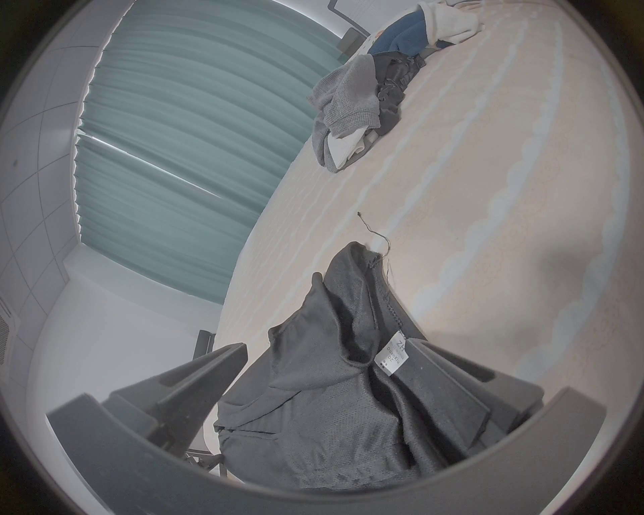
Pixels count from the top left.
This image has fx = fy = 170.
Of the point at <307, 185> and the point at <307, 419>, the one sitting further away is the point at <307, 185>.
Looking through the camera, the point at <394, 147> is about 20.8 centimetres away.
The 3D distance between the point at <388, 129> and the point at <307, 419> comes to 39.7 centimetres.
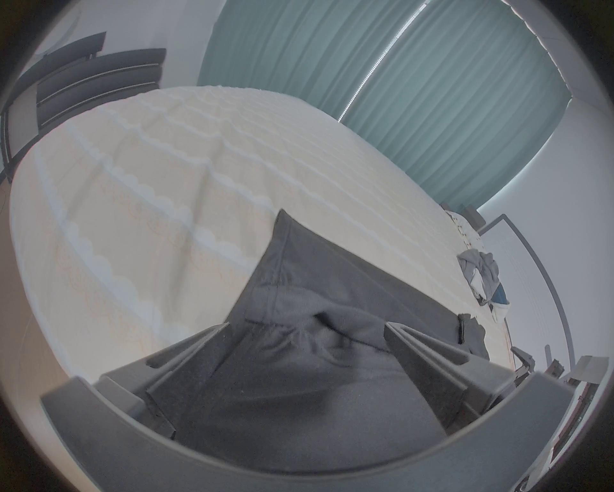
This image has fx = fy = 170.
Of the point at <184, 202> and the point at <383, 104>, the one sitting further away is the point at <383, 104>.
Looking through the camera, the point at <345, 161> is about 42.3 centimetres away.
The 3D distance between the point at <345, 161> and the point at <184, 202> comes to 41.4 centimetres.
